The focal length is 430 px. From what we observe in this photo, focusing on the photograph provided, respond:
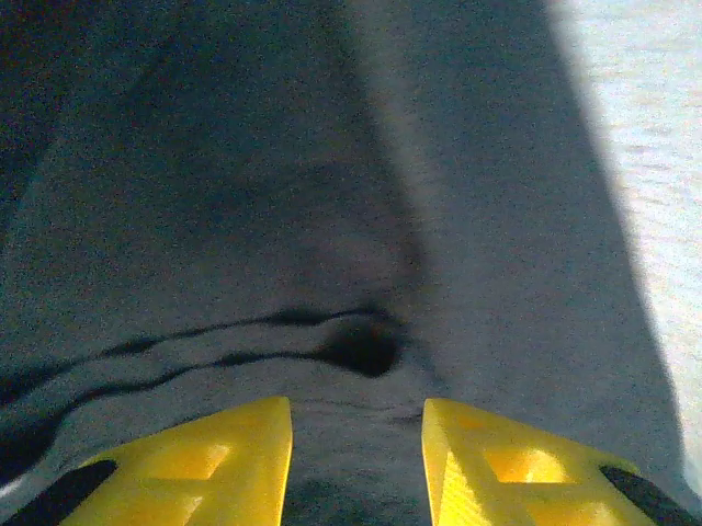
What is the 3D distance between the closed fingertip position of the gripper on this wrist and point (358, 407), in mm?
66

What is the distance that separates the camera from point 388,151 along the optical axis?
0.130 meters

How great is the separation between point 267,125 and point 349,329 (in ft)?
0.233

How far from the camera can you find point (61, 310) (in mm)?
121

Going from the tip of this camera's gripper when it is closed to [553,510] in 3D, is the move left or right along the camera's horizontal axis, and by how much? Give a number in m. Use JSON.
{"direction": "right", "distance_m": 0.026}

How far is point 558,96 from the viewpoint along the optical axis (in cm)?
13.4

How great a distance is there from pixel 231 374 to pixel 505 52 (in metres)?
0.132

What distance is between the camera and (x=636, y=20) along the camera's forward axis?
129mm

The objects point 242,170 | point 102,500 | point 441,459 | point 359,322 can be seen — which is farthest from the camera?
point 359,322

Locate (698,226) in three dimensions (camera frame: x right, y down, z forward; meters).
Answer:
(0.145, -0.015, 0.177)

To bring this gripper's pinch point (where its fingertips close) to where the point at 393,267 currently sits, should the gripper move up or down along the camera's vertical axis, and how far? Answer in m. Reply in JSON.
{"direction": "up", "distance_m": 0.032}

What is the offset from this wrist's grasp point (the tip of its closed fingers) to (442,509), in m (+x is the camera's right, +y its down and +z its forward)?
(0.015, 0.009, -0.019)

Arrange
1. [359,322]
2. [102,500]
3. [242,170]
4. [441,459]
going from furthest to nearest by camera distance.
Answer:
1. [359,322]
2. [242,170]
3. [441,459]
4. [102,500]

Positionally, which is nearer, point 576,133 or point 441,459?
point 441,459

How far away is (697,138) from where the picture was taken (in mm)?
156

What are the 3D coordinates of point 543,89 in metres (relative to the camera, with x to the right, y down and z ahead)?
(0.060, -0.054, 0.132)

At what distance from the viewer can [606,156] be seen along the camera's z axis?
0.149 m

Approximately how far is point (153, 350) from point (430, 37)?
125 millimetres

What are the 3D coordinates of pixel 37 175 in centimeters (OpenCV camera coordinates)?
(-7.9, -2.2, 10.6)

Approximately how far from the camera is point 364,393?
0.501ft

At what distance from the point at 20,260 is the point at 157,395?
57mm

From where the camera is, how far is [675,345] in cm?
21.0

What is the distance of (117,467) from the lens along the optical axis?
0.062 meters

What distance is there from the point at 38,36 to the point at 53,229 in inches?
1.82

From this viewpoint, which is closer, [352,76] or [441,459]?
[441,459]

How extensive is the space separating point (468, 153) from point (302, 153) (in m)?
0.053

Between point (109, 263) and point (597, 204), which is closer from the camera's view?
point (109, 263)
